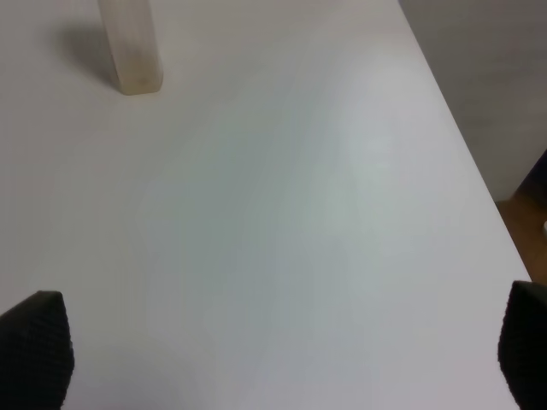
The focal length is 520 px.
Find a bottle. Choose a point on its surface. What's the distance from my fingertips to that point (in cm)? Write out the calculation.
Where the fingertips would meet: at (286, 335), depth: about 12.0 cm
Bottle: at (128, 23), depth: about 44.5 cm
Ahead = object depth - fingertip depth = 44.5 - 12.0 = 32.5 cm
Right of the fingertips: about -12.7 cm
Down from the fingertips: about -18.4 cm
Straight-line distance = sqrt(ahead^2 + right^2 + down^2) = sqrt(32.5^2 + (-12.7)^2 + (-18.4)^2) = 39.4 cm
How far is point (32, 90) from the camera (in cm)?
48.5
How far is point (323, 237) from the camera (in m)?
0.401
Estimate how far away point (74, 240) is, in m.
0.384
